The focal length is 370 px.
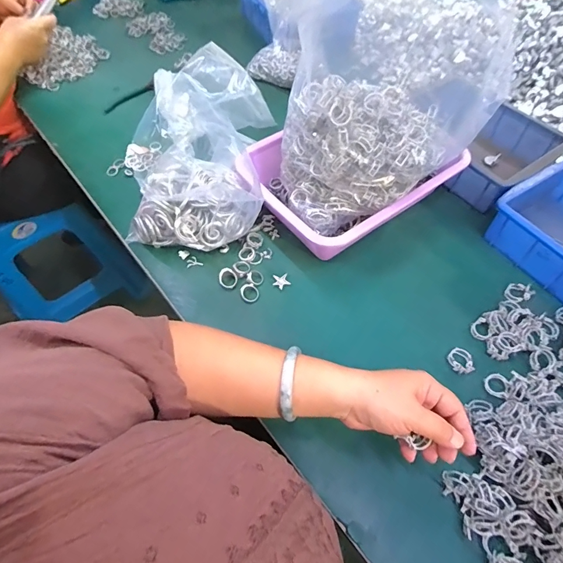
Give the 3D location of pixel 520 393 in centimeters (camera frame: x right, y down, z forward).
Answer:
(26.5, 12.5, 40.8)

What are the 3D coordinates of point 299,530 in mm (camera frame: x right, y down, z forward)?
(12, 166, 245)

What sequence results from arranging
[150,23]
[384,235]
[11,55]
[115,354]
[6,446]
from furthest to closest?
[150,23], [11,55], [384,235], [115,354], [6,446]

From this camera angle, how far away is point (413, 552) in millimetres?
352

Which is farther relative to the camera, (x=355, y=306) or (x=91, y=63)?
(x=91, y=63)

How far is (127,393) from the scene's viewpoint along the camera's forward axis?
24.1 cm

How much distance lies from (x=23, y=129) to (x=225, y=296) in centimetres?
67.1

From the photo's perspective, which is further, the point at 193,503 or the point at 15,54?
the point at 15,54

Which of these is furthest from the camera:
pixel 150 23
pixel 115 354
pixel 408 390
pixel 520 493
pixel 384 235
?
pixel 150 23

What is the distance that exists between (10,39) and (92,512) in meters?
0.861

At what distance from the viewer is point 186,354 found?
1.057 feet

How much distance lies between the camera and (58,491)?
0.502 feet

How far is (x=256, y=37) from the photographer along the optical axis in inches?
39.19

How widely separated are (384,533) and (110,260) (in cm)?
106.9

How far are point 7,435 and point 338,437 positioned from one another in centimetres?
31.8

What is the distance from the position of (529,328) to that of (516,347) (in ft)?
0.129

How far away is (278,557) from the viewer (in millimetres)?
218

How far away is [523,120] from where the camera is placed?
621 mm

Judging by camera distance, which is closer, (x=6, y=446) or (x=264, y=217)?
(x=6, y=446)

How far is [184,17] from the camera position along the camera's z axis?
3.422ft

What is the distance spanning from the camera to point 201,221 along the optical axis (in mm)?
520

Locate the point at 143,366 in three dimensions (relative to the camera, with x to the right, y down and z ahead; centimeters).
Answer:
(-10.2, 6.3, 27.1)

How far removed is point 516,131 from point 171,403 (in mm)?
690
